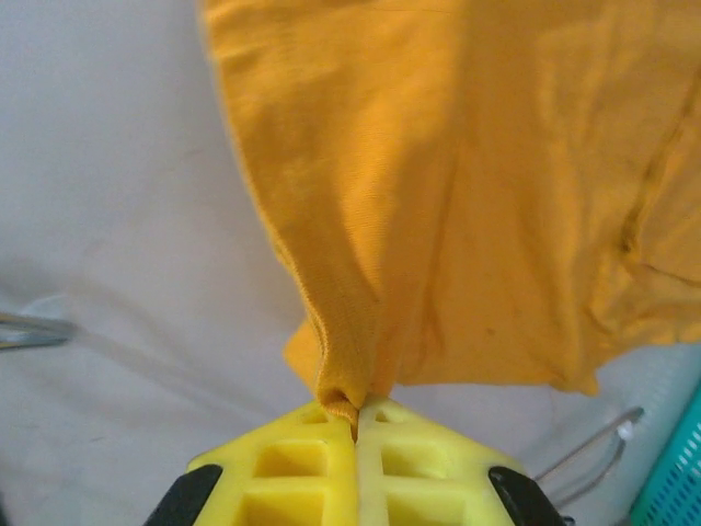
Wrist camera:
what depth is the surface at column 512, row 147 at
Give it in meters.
0.189 m.
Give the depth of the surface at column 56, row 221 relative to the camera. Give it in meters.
0.129 m.
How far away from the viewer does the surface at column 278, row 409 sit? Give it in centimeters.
19.8 cm.
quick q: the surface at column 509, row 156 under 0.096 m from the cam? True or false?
False.
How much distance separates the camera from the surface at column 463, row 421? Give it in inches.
10.4 in.
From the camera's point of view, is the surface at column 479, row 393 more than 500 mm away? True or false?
False.
